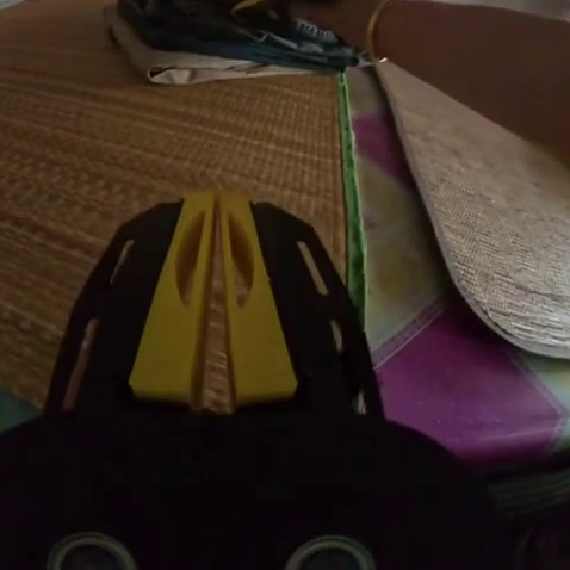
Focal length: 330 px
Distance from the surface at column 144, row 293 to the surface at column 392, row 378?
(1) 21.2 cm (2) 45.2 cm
(1)
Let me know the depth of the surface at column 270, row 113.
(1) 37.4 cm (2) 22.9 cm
(1)
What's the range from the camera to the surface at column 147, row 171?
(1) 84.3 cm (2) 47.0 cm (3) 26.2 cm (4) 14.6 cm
(3)
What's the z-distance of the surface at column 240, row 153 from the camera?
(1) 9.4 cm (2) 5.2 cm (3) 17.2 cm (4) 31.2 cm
(4)
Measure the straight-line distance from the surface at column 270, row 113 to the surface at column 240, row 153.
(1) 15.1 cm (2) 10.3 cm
(2)
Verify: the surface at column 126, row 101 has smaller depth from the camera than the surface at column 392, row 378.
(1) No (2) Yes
(1)
